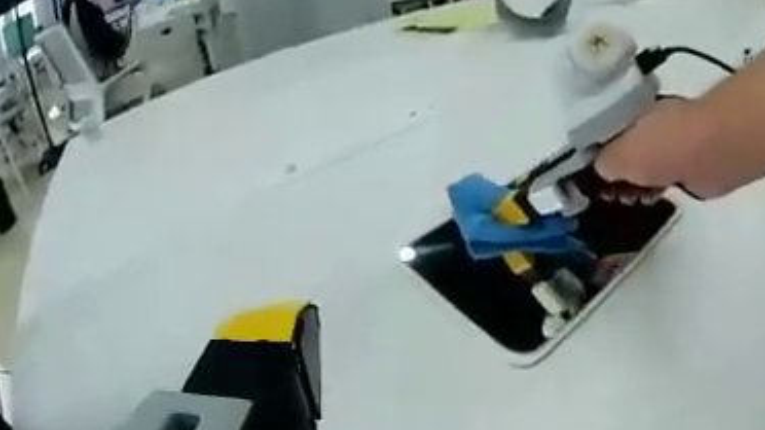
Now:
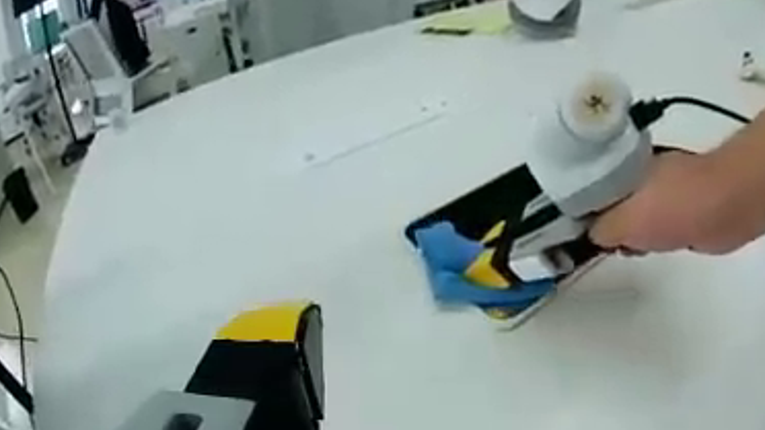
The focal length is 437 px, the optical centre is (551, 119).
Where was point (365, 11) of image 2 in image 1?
[344, 8]
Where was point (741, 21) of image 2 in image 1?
[731, 16]
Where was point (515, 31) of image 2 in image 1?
[501, 29]
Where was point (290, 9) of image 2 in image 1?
[267, 7]
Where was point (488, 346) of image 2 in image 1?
[509, 379]
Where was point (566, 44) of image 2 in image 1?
[555, 41]
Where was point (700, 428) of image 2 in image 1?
out of view
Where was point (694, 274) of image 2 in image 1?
[721, 285]
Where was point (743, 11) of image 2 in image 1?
[732, 6]
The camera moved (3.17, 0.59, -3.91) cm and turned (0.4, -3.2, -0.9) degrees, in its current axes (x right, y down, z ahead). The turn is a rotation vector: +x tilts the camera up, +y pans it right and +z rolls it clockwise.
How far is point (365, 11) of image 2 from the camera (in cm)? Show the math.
In image 1: (344, 8)
Lens distortion: too large to triangulate
Depth ≈ 116.8 cm
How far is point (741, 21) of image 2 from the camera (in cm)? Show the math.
In image 1: (731, 16)
Lens distortion: too large to triangulate
Depth ≈ 118.4 cm
